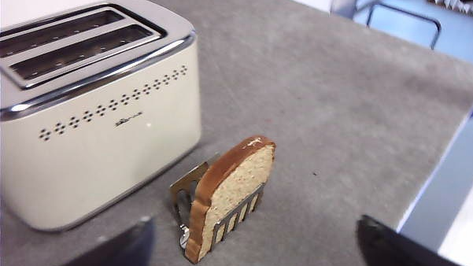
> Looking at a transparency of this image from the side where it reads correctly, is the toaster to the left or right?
left
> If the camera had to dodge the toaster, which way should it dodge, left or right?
right
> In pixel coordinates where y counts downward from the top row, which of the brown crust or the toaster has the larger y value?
the brown crust
